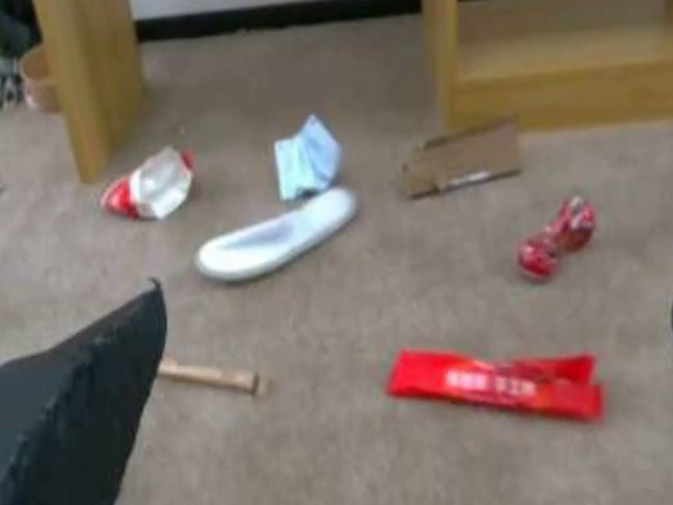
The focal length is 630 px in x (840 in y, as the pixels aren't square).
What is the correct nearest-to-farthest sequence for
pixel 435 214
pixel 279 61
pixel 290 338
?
1. pixel 290 338
2. pixel 435 214
3. pixel 279 61

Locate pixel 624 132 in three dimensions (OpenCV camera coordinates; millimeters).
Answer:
(520, -163, 1107)

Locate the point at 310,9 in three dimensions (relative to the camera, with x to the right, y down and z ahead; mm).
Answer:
(-68, -482, 1700)

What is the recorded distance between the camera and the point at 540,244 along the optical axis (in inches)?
32.81

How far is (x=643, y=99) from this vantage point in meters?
1.11

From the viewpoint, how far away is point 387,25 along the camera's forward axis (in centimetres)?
164.6

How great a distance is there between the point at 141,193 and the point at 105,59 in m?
0.35

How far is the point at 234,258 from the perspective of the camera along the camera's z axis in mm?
901

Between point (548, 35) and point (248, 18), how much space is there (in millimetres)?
828

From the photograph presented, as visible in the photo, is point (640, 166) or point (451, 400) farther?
point (640, 166)

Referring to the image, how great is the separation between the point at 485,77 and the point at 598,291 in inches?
15.95

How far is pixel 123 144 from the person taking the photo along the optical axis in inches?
50.66

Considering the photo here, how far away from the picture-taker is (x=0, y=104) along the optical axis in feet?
4.92

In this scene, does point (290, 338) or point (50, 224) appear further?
point (50, 224)

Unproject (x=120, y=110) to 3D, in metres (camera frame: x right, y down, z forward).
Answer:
(-0.448, -0.220, 1.339)

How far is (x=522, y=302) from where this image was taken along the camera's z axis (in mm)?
804

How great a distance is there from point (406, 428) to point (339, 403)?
0.08 m

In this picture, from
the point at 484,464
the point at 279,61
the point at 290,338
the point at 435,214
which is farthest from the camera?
the point at 279,61

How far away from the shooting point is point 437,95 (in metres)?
1.21

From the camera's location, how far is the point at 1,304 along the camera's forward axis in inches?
36.51

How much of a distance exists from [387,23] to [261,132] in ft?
1.79

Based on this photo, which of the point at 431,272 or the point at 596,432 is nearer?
the point at 596,432

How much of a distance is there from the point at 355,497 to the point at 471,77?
26.39 inches
